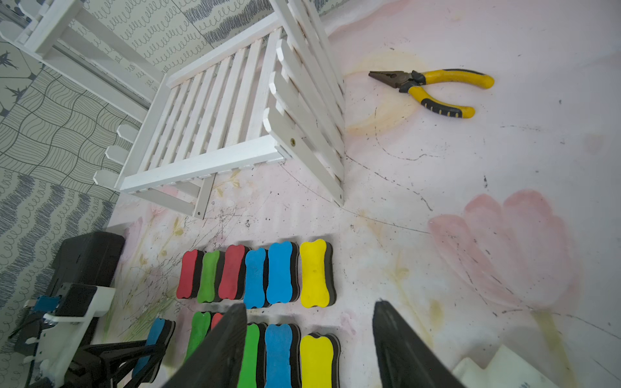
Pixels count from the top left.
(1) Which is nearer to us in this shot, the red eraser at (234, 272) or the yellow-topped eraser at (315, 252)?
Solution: That's the yellow-topped eraser.
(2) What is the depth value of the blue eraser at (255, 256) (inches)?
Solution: Somewhere near 12 inches.
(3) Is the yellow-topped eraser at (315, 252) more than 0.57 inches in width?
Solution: Yep
